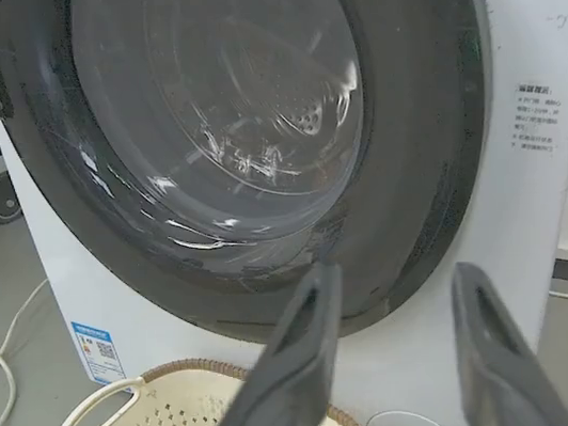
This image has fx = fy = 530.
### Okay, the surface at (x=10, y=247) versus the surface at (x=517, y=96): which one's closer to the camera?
the surface at (x=517, y=96)

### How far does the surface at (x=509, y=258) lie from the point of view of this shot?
15.6 inches

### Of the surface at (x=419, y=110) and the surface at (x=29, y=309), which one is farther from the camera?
the surface at (x=29, y=309)

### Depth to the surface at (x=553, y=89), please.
13.0 inches

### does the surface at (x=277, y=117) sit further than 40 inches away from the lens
nope

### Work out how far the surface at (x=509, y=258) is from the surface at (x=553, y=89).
5.4 inches

